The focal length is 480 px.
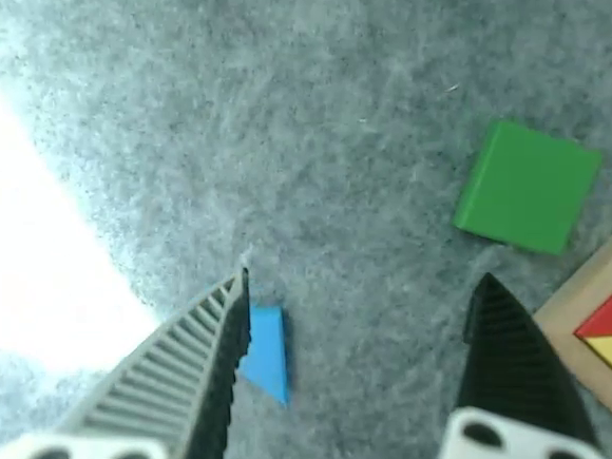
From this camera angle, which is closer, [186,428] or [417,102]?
[186,428]

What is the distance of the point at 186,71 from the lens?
154mm

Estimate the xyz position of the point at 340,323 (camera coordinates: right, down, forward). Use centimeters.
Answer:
(1.2, 3.2, 16.5)

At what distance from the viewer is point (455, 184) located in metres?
0.15

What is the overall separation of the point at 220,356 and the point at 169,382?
1.2cm

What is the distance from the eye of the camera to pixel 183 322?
0.10 m

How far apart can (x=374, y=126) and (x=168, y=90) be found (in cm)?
6.8

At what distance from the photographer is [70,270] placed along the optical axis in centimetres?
16.5

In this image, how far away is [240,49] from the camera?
15.1 centimetres

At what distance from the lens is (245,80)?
15.2 centimetres

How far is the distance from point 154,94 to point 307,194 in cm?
6.0

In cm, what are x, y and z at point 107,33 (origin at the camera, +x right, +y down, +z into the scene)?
(-6.5, -6.4, 15.3)

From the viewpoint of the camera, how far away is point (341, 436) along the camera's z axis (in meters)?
0.17

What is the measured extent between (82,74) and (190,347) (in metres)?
0.11

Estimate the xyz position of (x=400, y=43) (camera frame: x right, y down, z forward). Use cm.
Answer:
(2.7, -5.4, 13.9)

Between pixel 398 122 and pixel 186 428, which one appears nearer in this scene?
pixel 186 428

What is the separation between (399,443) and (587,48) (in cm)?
14.1

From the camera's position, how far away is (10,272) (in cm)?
16.3

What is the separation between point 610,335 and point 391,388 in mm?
71

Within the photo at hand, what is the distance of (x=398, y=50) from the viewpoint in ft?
0.46

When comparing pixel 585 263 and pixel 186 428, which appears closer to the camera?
pixel 186 428
